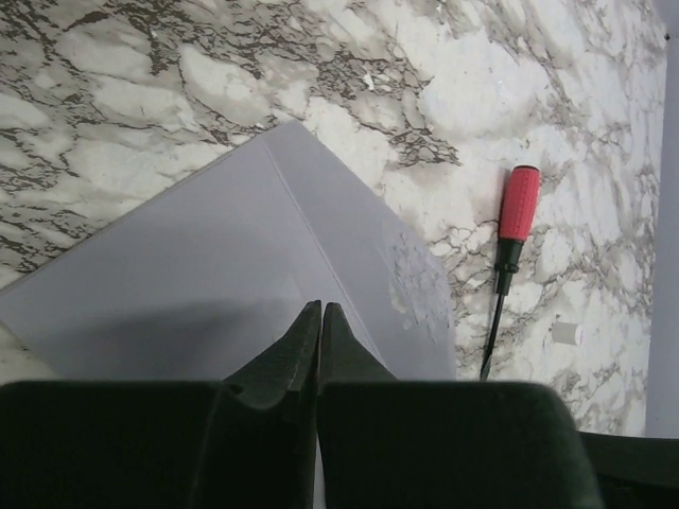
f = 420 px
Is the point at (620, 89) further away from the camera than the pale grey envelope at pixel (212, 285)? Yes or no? yes
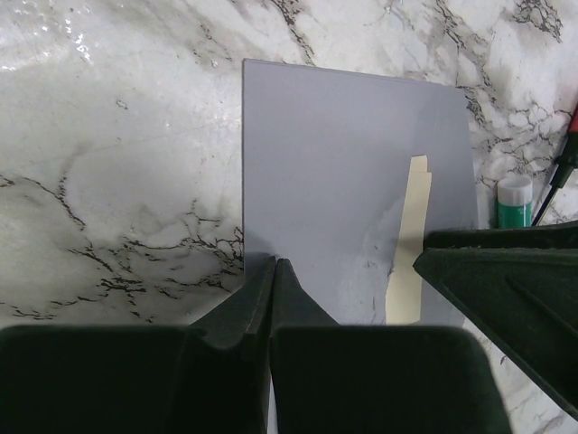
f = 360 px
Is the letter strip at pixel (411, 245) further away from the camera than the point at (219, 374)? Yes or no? yes
